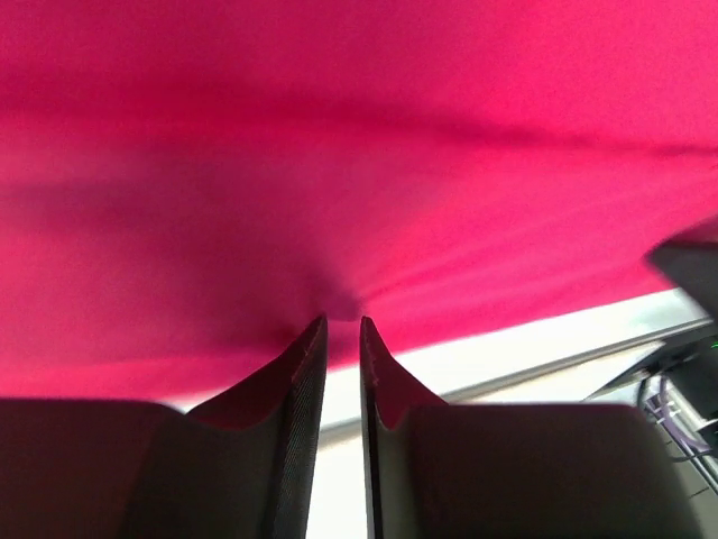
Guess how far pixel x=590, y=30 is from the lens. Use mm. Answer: 99
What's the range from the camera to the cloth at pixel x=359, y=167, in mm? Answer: 104
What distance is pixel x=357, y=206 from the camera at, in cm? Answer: 11.3
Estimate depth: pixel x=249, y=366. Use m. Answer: 0.153
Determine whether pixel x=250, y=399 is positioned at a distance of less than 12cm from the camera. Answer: yes
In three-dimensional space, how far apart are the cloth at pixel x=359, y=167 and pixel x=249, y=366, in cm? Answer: 8.4
